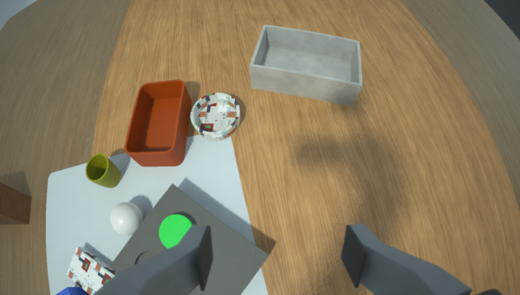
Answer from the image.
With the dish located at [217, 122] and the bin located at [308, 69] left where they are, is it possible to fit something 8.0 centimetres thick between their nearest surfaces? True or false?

false

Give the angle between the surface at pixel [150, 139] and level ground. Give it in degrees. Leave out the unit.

0

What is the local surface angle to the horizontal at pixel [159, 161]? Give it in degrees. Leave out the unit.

90

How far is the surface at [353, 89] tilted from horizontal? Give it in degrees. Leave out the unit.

90

